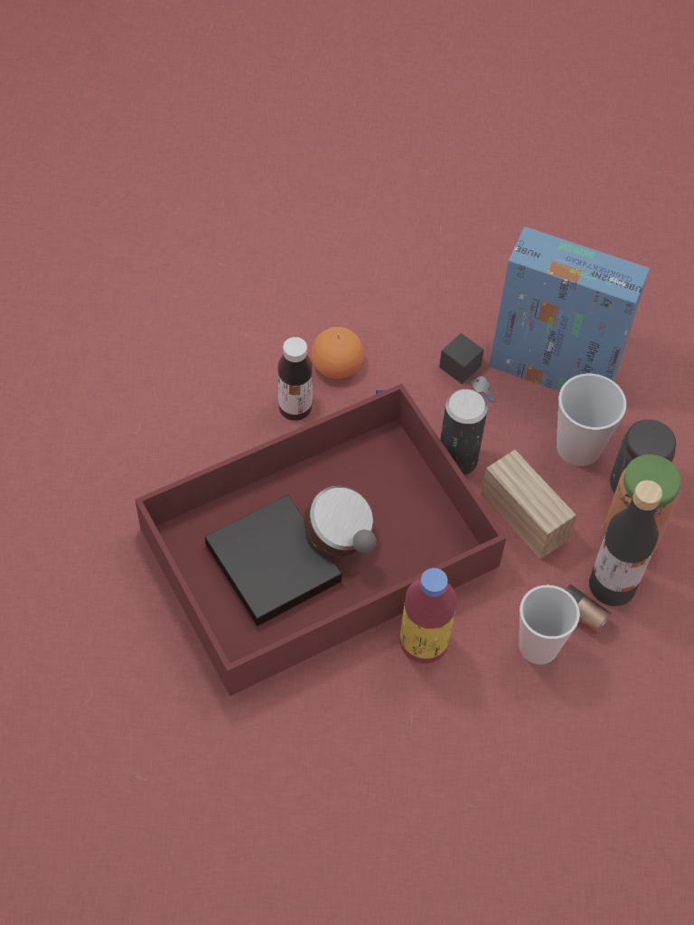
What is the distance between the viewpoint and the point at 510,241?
2192 millimetres

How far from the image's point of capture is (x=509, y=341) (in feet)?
6.588

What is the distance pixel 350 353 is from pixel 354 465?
15.2 cm

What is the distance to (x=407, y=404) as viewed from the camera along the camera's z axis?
6.411 ft

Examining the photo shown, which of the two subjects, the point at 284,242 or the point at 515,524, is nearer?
the point at 515,524

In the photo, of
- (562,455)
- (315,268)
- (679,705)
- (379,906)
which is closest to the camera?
(379,906)

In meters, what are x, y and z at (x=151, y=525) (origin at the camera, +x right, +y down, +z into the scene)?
(-0.239, 0.077, 1.841)

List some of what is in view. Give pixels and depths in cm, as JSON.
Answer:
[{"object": "cube", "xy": [461, 358], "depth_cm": 202.8}, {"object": "bottle", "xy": [427, 617], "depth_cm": 173.5}]

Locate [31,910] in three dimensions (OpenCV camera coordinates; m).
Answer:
(-0.350, 0.496, 1.666)

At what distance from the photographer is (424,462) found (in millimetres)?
1985

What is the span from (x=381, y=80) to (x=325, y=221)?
11.92 inches

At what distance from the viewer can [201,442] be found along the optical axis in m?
1.995

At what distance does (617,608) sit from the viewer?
6.175 feet

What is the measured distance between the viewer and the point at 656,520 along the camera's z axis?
1.832m

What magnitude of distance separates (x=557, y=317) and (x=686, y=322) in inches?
11.24

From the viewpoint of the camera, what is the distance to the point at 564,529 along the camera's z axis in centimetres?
188.9

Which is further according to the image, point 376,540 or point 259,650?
point 376,540

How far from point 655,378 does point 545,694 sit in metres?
0.505
